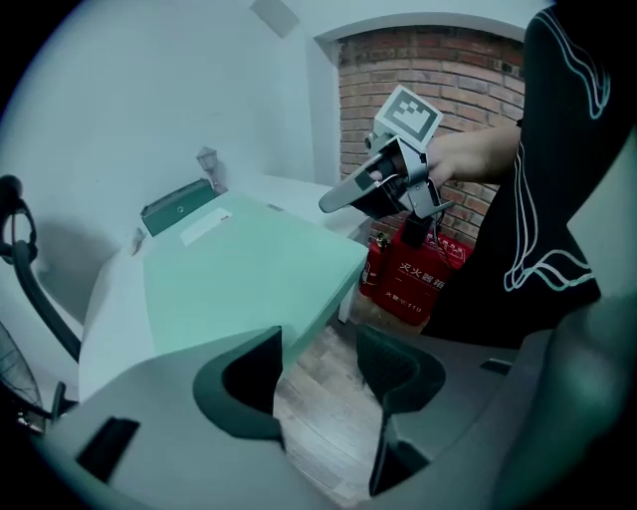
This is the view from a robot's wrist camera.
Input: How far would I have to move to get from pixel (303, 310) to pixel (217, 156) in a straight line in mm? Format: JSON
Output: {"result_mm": 674}
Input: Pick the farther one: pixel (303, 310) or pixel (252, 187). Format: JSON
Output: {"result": "pixel (252, 187)"}
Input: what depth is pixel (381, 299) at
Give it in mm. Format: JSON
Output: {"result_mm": 878}
